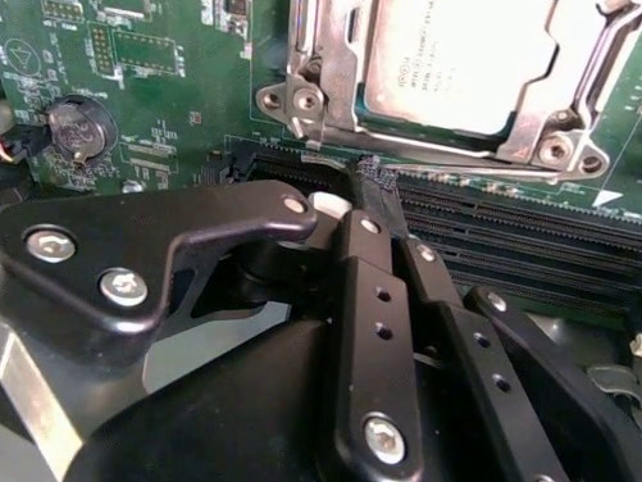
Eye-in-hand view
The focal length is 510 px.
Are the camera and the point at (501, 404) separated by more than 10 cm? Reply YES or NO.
NO

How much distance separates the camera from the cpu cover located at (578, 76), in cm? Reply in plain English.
From the lens, the cpu cover located at (578, 76) is about 12 cm away.

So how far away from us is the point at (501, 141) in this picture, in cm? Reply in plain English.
Along the camera's viewing axis, the point at (501, 141) is 14 cm out.

